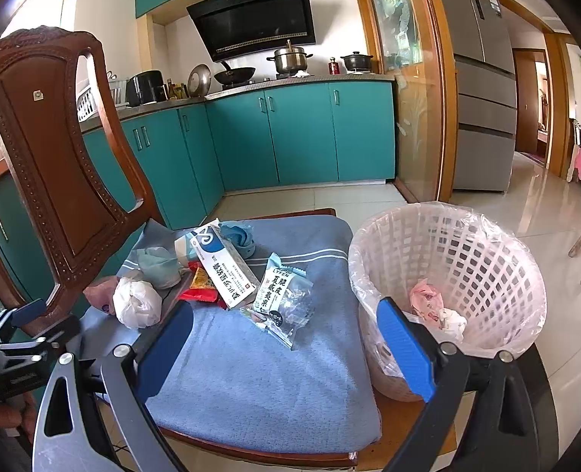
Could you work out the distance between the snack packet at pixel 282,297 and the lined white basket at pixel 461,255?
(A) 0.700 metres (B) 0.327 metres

B

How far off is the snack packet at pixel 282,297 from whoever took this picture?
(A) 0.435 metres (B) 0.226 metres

B

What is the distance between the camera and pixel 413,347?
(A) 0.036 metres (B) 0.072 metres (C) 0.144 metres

B

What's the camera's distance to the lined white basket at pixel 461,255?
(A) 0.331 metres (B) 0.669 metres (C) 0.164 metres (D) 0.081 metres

A

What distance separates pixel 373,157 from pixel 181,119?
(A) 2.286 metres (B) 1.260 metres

B

